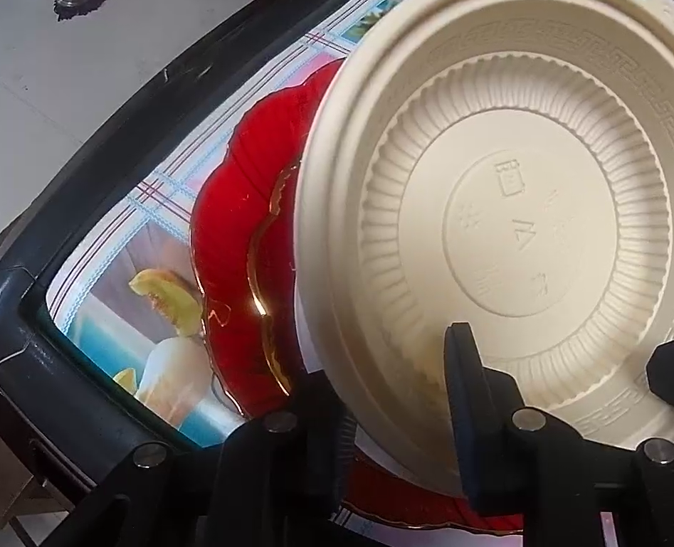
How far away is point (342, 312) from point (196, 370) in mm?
79

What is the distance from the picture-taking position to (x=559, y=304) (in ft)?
0.457

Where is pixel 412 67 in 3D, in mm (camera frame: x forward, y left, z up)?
(104, -19, 53)

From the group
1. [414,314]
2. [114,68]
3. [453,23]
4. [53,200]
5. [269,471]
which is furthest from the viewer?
[114,68]

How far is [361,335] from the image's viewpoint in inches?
4.02

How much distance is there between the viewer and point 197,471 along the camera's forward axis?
7.8cm

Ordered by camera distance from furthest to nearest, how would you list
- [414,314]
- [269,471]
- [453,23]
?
[414,314]
[453,23]
[269,471]

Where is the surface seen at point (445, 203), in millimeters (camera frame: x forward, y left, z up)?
(134, -34, 22)

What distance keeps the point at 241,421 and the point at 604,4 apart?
0.603 feet

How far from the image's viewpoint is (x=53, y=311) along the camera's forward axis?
149mm

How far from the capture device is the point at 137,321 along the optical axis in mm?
155

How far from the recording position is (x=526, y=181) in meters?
0.135

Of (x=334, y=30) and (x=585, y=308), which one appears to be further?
(x=334, y=30)

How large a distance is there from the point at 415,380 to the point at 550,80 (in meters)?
0.106

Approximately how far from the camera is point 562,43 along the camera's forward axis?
11.2cm

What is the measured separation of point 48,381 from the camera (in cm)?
13.4

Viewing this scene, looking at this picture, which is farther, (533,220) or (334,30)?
(334,30)

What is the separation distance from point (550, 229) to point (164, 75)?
0.697ft

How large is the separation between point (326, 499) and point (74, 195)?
0.169 meters

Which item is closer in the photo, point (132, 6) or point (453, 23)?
point (453, 23)

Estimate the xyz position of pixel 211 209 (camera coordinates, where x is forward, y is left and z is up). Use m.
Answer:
(0.132, 0.039, 0.019)

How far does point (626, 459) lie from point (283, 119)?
0.146m

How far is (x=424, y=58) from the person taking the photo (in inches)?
4.13
